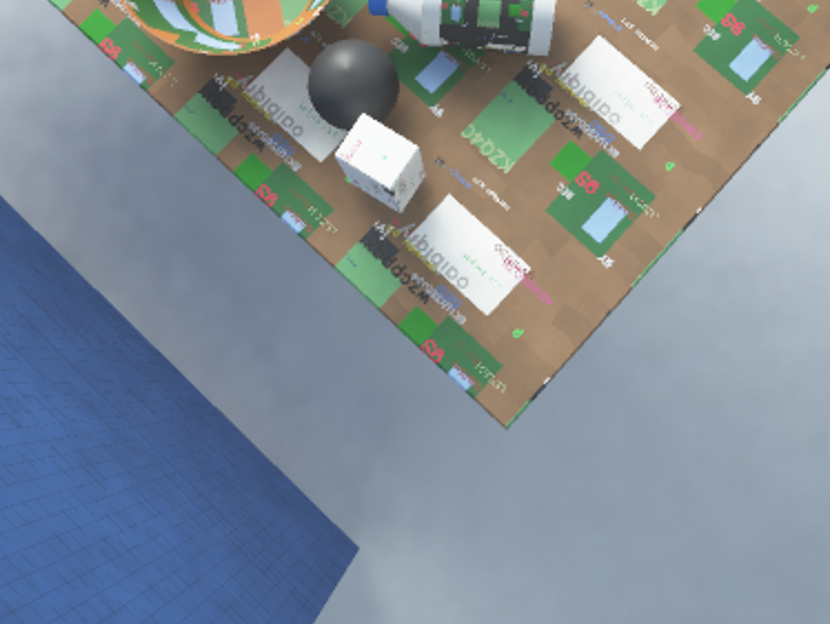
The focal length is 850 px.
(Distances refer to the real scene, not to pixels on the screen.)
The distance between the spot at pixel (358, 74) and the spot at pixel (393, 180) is 8.7 cm.
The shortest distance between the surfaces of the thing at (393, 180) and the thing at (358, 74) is 0.6 cm.
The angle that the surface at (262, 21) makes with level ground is 1 degree.
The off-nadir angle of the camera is 5 degrees.
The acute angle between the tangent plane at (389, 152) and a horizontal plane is 0 degrees.
